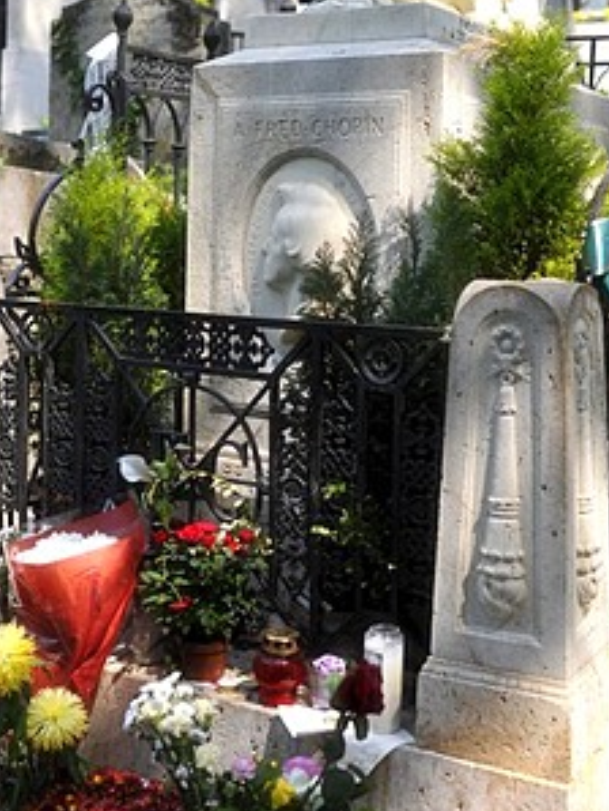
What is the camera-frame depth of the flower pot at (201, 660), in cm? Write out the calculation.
Edge pixels: (180, 662), (227, 662)
True size parallel to the image plane ≈ 13.4 cm
Size in the image = 227 − 180 = 47 px
Focal length ≈ 1250 px
Distance from the camera = focal length × true size ÷ size in the image = 1250 × 13.4 ÷ 47 = 356.4 cm
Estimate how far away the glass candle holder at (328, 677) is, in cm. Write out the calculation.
Edge pixels: (330, 654), (323, 708)
True size parallel to the image plane ≈ 14.2 cm
Size in the image = √((330 − 323)² + (708 − 654)²) = 54 px
Distance from the camera = focal length × true size ÷ size in the image = 1250 × 14.2 ÷ 54 = 328.7 cm
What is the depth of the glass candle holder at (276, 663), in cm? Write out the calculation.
Edge pixels: (273, 629), (284, 705)
True size parallel to the image plane ≈ 21.1 cm
Size in the image = √((284 − 273)² + (705 − 629)²) = 77 px
Distance from the camera = focal length × true size ÷ size in the image = 1250 × 21.1 ÷ 77 = 342.5 cm
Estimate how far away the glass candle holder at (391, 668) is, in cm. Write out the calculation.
Edge pixels: (384, 623), (384, 734)
True size parallel to the image plane ≈ 28.4 cm
Size in the image = 734 − 623 = 111 px
Distance from the camera = focal length × true size ÷ size in the image = 1250 × 28.4 ÷ 111 = 319.8 cm
